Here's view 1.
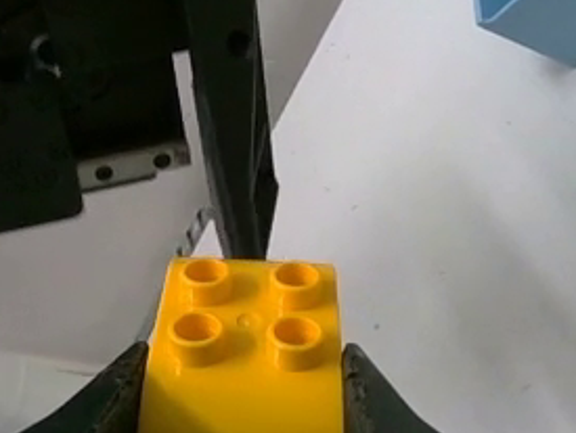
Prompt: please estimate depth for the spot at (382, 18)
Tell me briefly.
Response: Maybe 28.2 in.

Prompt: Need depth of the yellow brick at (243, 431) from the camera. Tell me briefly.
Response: Close to 4.7 in.

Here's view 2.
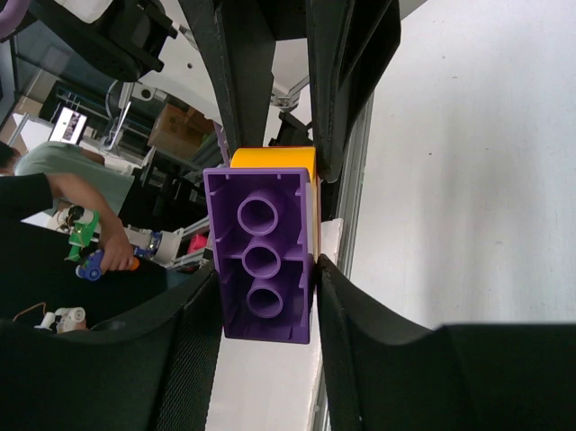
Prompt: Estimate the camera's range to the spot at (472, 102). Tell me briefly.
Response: 17.0 in from the camera.

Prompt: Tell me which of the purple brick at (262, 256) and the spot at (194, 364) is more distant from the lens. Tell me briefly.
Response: The purple brick at (262, 256).

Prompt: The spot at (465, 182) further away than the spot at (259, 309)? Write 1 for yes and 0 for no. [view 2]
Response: 1

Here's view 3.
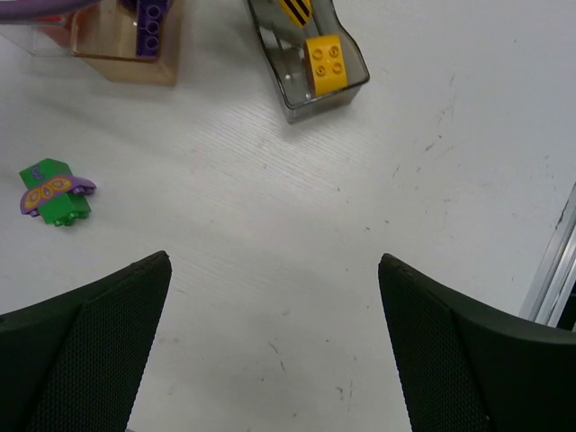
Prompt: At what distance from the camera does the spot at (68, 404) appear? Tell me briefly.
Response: Around 3.2 in.

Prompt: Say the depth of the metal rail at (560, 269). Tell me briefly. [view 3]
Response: Approximately 15.4 in.

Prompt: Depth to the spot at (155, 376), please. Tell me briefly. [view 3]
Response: Close to 14.6 in.

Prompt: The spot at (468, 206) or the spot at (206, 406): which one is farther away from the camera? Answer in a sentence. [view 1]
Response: I'd go with the spot at (468, 206).

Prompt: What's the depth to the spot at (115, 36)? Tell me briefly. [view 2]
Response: Around 14.4 in.

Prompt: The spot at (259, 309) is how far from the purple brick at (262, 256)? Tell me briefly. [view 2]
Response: Around 0.8 in.

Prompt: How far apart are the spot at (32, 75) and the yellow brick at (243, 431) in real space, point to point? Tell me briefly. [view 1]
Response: roughly 6.2 in

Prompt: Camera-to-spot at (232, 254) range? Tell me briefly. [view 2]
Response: Depth: 4.7 in.

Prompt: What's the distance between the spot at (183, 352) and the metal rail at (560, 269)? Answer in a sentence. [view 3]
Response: I'd say 16.8 in.

